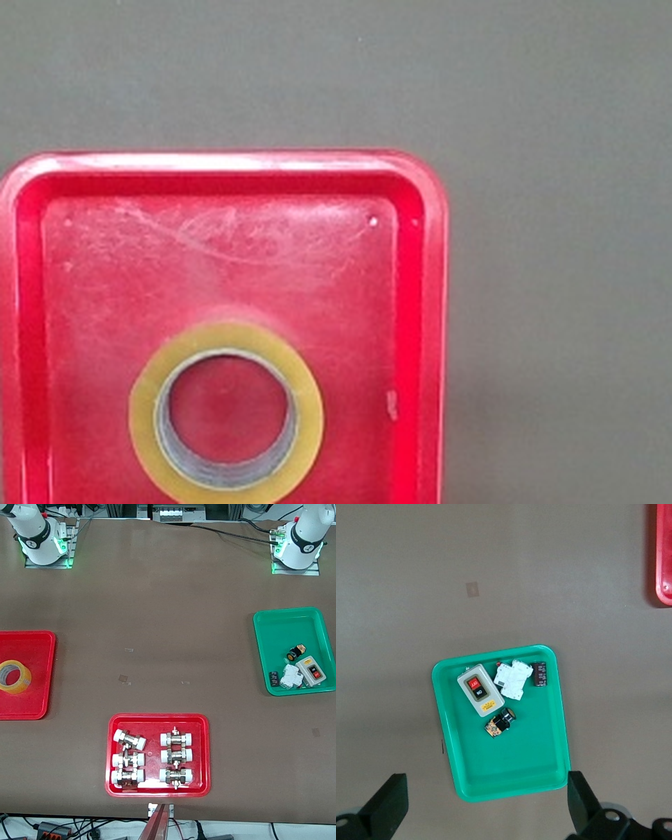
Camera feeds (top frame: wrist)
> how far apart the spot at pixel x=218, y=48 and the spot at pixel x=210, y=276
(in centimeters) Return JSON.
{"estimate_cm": 13.7}
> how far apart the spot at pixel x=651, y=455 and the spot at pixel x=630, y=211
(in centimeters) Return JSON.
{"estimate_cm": 15.4}
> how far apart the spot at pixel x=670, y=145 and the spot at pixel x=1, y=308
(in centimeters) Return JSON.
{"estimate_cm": 41.6}
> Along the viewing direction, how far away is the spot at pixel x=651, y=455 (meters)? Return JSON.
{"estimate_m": 0.567}
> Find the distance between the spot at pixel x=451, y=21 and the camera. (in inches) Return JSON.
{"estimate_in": 21.7}
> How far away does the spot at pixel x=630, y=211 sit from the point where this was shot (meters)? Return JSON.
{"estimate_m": 0.564}
